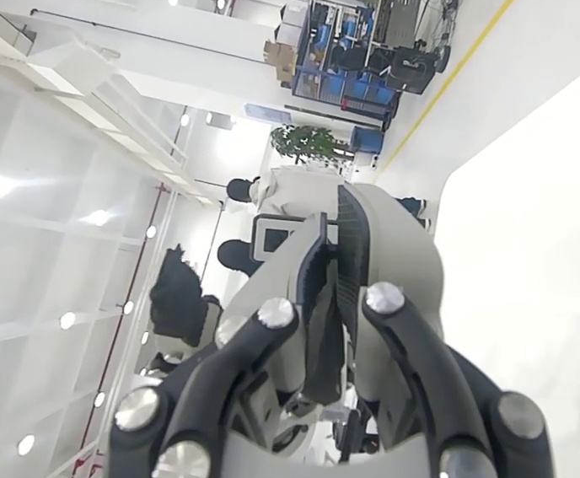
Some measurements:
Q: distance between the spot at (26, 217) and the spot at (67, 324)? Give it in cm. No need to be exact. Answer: approximately 227 centimetres
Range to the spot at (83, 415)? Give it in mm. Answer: approximately 8833 millimetres
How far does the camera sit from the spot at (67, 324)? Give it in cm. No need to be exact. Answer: approximately 809 centimetres
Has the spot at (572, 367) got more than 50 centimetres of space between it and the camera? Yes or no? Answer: no
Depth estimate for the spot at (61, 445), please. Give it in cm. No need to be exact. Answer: approximately 859 centimetres
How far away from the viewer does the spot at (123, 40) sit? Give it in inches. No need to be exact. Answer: approximately 236 inches
